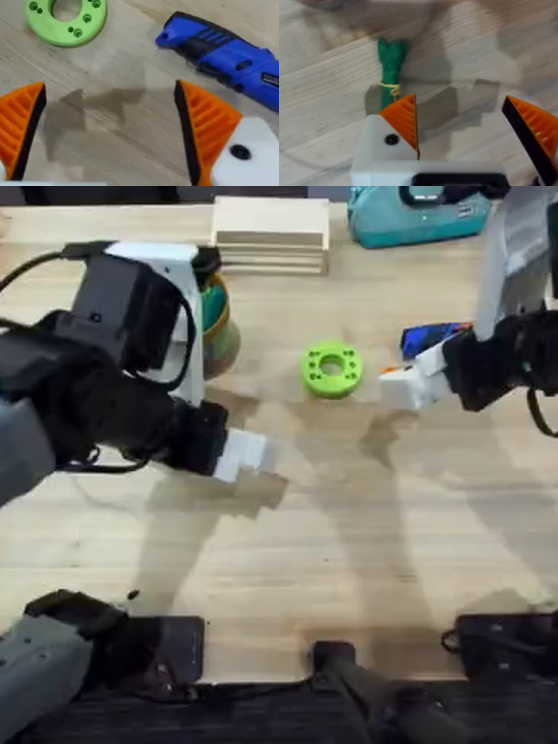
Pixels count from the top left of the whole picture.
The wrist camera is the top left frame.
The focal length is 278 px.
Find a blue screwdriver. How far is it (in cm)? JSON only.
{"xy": [251, 68], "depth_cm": 25.8}
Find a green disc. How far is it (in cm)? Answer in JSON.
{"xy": [66, 5], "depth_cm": 32.2}
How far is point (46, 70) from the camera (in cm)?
31.9
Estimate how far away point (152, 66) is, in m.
0.319
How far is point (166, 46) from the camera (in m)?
0.300
